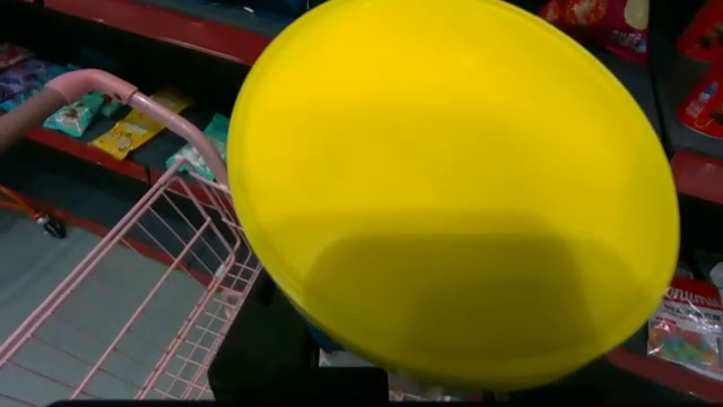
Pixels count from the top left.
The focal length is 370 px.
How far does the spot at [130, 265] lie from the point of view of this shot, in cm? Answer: Around 124.6 centimeters.
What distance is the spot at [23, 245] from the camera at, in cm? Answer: Around 126.6 centimeters.
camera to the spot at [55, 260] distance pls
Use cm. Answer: Around 124.0 centimeters.
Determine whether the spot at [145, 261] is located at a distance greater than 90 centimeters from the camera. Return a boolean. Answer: True
